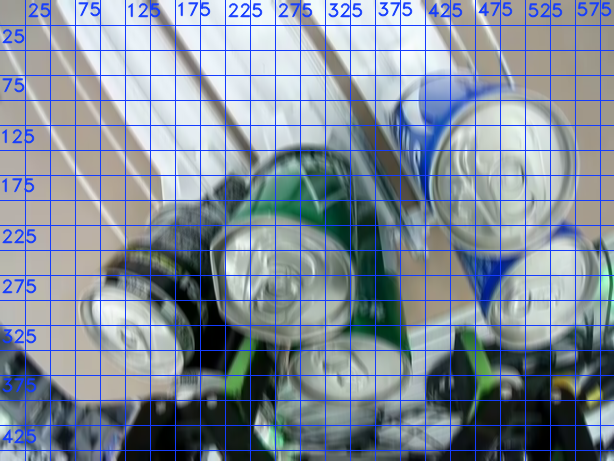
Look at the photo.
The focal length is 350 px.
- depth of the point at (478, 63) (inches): 7.5
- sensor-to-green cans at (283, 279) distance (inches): 4.4
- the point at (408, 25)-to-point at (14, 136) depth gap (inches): 2.8
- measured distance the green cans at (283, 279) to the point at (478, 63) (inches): 7.6
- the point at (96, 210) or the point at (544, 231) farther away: point at (96, 210)
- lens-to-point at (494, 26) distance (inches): 6.9
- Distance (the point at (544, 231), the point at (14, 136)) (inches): 16.3
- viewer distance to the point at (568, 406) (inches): 2.7
